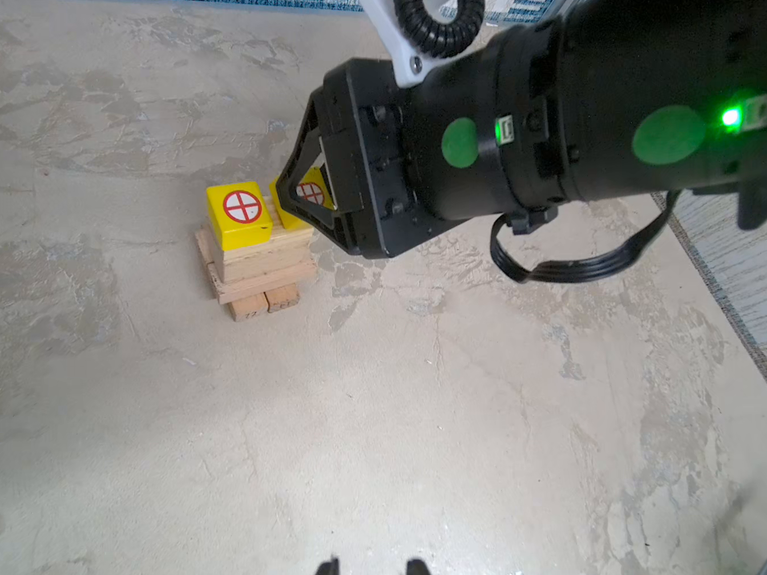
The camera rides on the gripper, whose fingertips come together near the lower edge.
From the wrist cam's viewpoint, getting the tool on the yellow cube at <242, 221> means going up.
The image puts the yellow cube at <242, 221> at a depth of 21.6 cm.
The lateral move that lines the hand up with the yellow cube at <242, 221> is 7.1 cm left.
